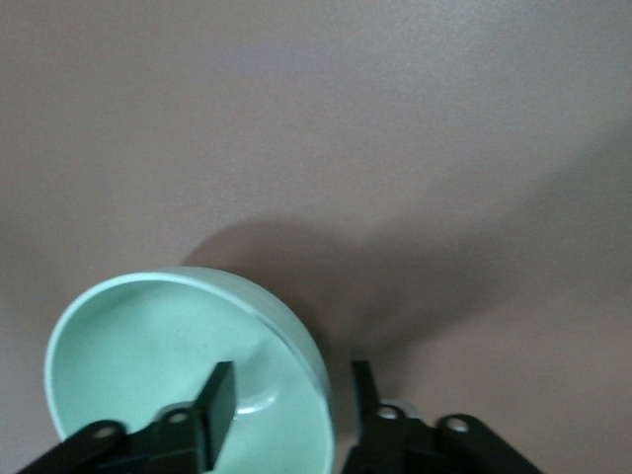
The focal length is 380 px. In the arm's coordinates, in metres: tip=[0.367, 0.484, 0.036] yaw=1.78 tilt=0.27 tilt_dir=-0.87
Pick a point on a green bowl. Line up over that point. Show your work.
Green bowl: pixel (136, 345)
Going straight down, the gripper lands at: (314, 334)
Gap right in the picture ≈ -0.082 m
Gap up in the picture ≈ 0.003 m
Picture right, in the arm's axes = (cos(yaw), sin(yaw)) = (cos(1.78), sin(1.78)) = (-0.208, 0.978)
Picture up, in the arm's axes = (-sin(yaw), cos(yaw)) = (-0.978, -0.208)
Move = gap right · picture right + gap up · picture up = -0.082 · (-0.208, 0.978) + 0.003 · (-0.978, -0.208) = (0.014, -0.081) m
New position = tip + move = (0.367, 0.484) + (0.014, -0.081) = (0.381, 0.403) m
Length of the move = √(0.014² + (-0.081)²) = 0.082 m
Lined up before moving (within 0.02 m)? 0.082 ≥ 0.02, so no
